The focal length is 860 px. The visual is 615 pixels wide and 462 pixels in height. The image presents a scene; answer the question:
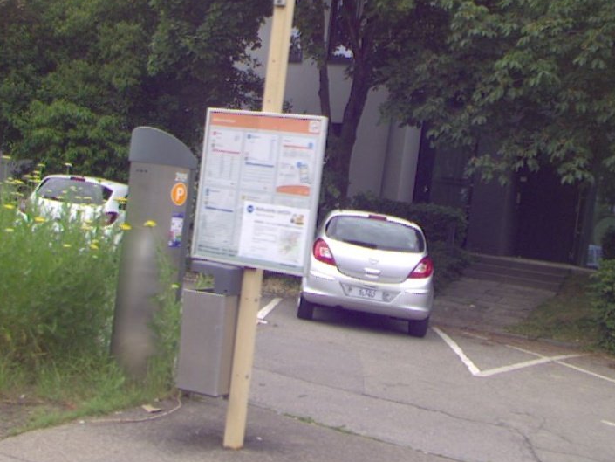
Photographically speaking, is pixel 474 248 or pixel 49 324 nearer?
pixel 49 324

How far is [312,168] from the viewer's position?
459cm

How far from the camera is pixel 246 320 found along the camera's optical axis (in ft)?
15.8

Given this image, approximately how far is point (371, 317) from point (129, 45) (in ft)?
26.7

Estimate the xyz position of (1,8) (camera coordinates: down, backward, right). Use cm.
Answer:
(-474, -1899, -677)

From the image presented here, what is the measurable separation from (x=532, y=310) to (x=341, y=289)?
6.14 meters

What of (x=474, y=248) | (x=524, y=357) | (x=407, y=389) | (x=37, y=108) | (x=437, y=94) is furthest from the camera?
(x=474, y=248)

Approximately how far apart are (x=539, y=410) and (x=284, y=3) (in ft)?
14.4

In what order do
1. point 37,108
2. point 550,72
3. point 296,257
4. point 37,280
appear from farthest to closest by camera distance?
point 37,108 > point 550,72 > point 37,280 > point 296,257

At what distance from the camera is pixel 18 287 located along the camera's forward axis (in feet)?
18.3

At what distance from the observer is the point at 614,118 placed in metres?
12.0

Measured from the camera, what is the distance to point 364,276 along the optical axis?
10.6 m

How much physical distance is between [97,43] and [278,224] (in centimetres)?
1524

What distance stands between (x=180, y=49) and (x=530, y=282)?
8221mm

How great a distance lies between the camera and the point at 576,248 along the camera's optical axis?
21224mm

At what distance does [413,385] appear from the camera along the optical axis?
7783mm

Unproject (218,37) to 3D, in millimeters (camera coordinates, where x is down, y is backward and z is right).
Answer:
(-3190, -14806, -1530)

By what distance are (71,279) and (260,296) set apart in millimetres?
1668

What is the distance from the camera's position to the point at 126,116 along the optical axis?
60.6ft

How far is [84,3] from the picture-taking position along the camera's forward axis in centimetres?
1884

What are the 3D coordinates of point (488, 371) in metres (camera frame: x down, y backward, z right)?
(1.42, -9.09, 1.91)

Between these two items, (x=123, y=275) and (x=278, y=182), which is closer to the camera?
(x=278, y=182)

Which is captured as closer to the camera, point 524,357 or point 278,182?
point 278,182
